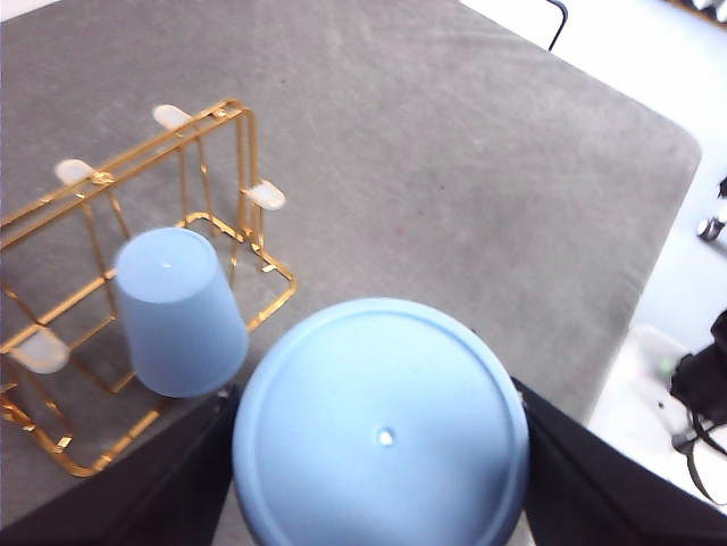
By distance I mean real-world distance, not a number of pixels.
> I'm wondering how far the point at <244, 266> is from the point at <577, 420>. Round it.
About 13 inches.
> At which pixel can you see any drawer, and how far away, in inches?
I'd need a view that shows the drawer, and this one doesn't.
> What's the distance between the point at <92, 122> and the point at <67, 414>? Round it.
About 13 inches.
